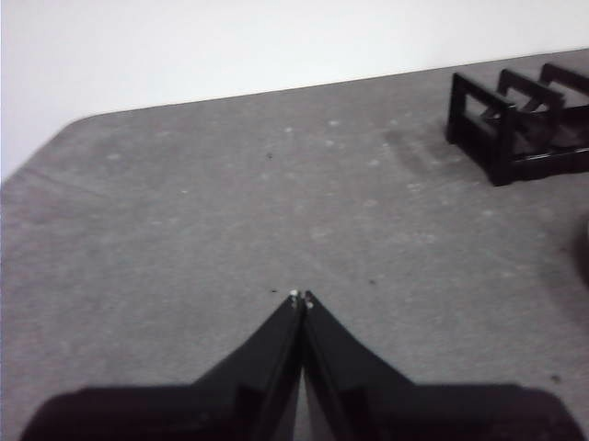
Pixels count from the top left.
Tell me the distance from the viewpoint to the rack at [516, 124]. 37.4 cm.
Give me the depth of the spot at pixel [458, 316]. 27.7 cm.
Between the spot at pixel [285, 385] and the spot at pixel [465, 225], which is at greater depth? The spot at pixel [465, 225].
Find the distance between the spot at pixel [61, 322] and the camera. 31.1 cm.
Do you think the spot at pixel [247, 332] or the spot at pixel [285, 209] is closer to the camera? The spot at pixel [247, 332].
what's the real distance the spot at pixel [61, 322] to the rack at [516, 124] 40.7 cm.
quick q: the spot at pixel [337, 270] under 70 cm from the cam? Yes.
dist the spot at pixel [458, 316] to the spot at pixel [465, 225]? 10.7 cm.
